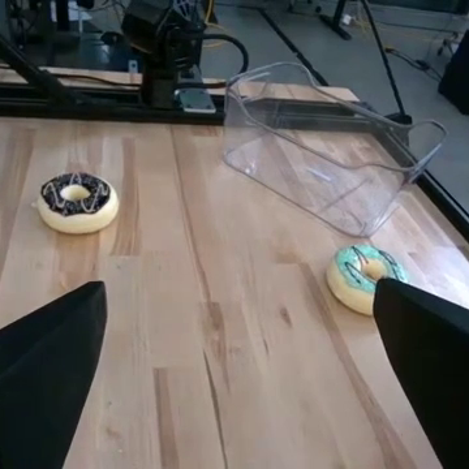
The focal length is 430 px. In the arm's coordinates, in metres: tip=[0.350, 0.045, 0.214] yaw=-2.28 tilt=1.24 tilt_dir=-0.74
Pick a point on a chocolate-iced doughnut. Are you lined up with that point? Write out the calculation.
Chocolate-iced doughnut: pixel (78, 197)
Where the gripper would land if it went straight down: below the image
Offset right in the image ~ -0.136 m
Offset up in the image ~ 0.298 m
Image right, in the arm's axes = (cos(yaw), sin(yaw)) = (cos(-2.28), sin(-2.28)) = (-0.651, -0.759)
Image up, in the arm's axes = (-sin(yaw), cos(yaw)) = (0.759, -0.651)
Move = offset right * image right + offset up * image up = -0.136 * (-0.651, -0.759) + 0.298 * (0.759, -0.651) = (0.315, -0.091) m
New position = tip + move = (0.350, 0.045) + (0.315, -0.091) = (0.665, -0.046) m
Distance to move = sqrt(0.315**2 + (-0.091)**2) = 0.328 m
Lined up (within 0.02 m)? 0.328 >= 0.02, so no
